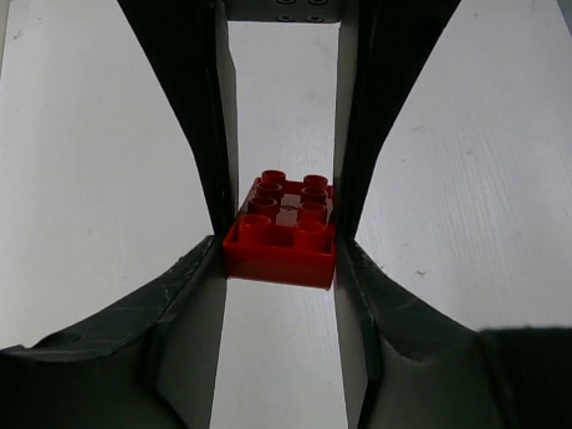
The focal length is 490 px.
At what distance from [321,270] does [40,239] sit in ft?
1.746

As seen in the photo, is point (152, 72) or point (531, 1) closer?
point (531, 1)

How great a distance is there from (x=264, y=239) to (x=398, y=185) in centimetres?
33.6

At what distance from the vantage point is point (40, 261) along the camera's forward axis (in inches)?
22.47

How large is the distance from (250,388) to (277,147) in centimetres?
23.8

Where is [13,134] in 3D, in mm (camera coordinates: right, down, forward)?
(-363, -106, 646)

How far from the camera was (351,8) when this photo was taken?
0.440 feet

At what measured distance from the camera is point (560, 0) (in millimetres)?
455

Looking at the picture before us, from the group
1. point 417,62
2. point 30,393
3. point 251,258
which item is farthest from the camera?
point 251,258

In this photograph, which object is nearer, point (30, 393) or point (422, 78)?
point (30, 393)

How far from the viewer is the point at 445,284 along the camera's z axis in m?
0.418

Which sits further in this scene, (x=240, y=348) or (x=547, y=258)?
(x=240, y=348)

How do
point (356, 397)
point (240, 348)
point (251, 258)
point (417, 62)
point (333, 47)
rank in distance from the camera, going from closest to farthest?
point (356, 397) < point (417, 62) < point (251, 258) < point (240, 348) < point (333, 47)

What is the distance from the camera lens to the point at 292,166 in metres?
0.497

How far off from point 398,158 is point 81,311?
37.1 centimetres

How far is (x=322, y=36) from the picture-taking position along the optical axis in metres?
0.531

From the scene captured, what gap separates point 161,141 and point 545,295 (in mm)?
422

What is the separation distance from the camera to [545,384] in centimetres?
3.1

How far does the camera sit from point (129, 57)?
61.7cm

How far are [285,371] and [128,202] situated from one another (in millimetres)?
260

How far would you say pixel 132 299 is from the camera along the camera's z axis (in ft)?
0.316

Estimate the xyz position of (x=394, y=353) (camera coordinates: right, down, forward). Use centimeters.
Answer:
(1.4, 1.8, 6.3)

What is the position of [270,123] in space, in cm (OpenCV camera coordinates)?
(-1.7, -9.8, 52.1)
